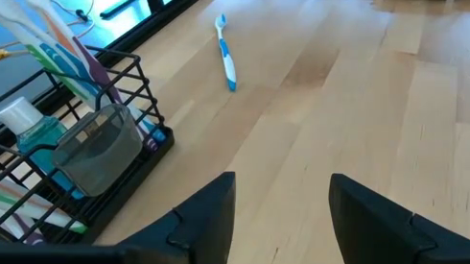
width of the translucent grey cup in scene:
6.2cm
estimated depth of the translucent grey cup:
21.7cm
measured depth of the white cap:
22.9cm
